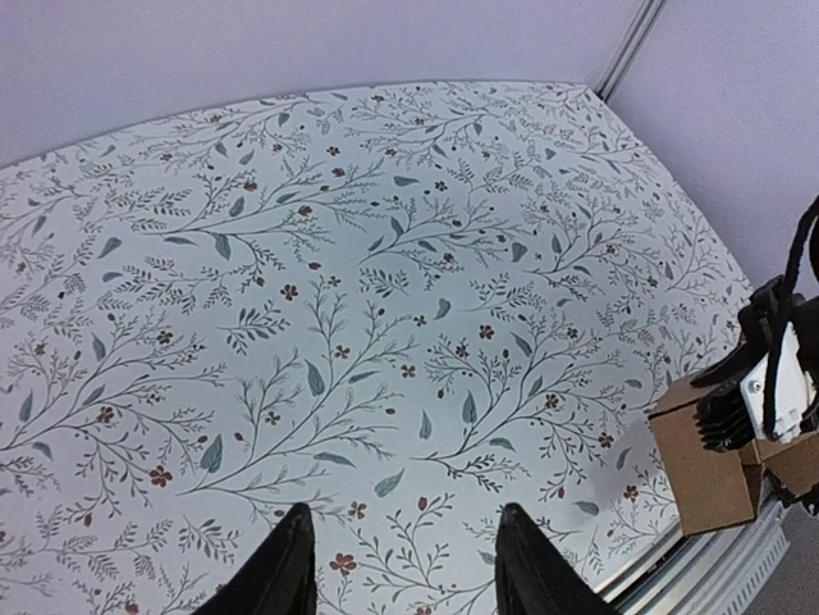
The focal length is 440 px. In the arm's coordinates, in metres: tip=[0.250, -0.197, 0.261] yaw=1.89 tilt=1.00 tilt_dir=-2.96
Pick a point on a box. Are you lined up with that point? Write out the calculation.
Box: at (710, 468)
Spot straight below the gripper: (334, 534)
Error right in the picture ≈ 0.254 m
Error up in the picture ≈ 0.025 m
Picture right, in the arm's axes = (cos(yaw), sin(yaw)) = (cos(1.89), sin(1.89)) = (-0.314, 0.949)
Picture up, in the arm's axes = (-sin(yaw), cos(yaw)) = (-0.949, -0.314)
Move = error right · picture right + error up · picture up = 0.254 · (-0.314, 0.949) + 0.025 · (-0.949, -0.314) = (-0.103, 0.233) m
Target = tip + move = (0.250, -0.197) + (-0.103, 0.233) = (0.147, 0.036) m
Distance to move = √((-0.103)² + 0.233²) = 0.255 m
Lined up (within 0.02 m)? 0.255 ≥ 0.02, so no
